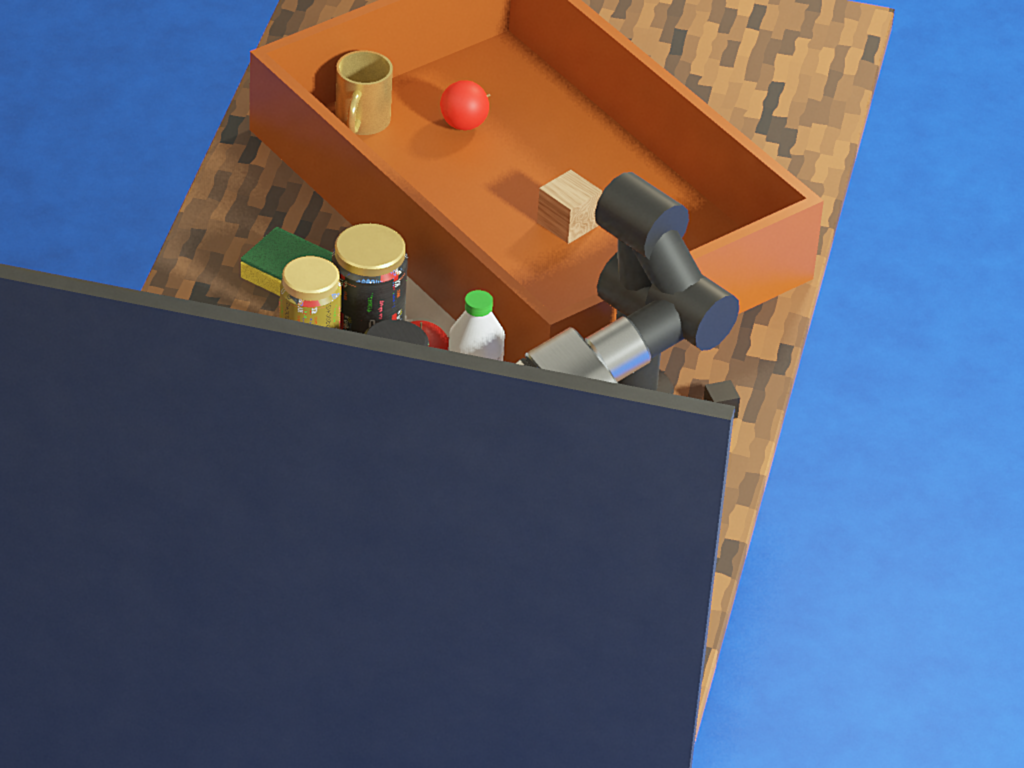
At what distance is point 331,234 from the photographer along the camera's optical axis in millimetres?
4722

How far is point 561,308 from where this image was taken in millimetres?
4639

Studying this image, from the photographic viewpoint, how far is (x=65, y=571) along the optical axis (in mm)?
4061

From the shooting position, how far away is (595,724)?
4.03 metres

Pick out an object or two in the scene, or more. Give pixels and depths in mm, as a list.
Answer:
- jar [370,276]: 4500 mm
- block [568,206]: 4696 mm

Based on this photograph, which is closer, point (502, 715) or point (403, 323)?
point (502, 715)

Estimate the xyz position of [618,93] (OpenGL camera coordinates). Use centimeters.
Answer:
(13.1, 35.7, -487.9)

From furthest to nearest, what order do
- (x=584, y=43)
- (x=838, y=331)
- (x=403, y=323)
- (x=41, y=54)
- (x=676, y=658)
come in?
(x=41, y=54) → (x=838, y=331) → (x=584, y=43) → (x=403, y=323) → (x=676, y=658)

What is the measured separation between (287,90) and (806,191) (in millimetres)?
633

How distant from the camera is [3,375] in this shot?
12.794 ft

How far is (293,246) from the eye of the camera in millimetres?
4654

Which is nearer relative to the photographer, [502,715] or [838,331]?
[502,715]

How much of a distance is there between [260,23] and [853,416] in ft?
3.94

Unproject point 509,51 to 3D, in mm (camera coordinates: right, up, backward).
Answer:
(-3, 419, -5003)

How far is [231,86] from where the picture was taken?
5.94 meters

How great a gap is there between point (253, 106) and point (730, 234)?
64.4cm

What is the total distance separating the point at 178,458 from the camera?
3.92 m

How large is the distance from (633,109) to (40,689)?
1.14 m
